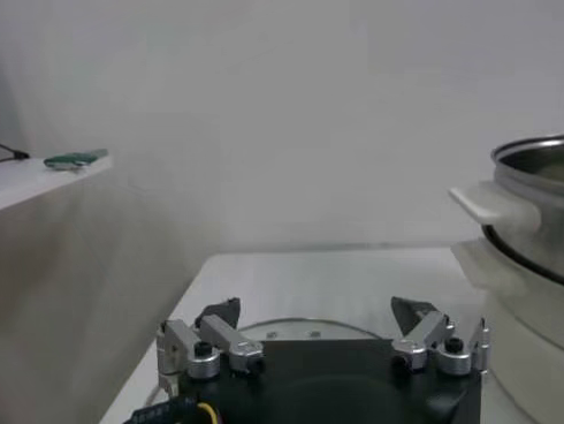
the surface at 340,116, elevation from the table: 235 mm
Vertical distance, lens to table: 295 mm
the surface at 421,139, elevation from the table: 189 mm
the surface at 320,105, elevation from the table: 255 mm
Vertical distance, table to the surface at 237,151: 187 mm
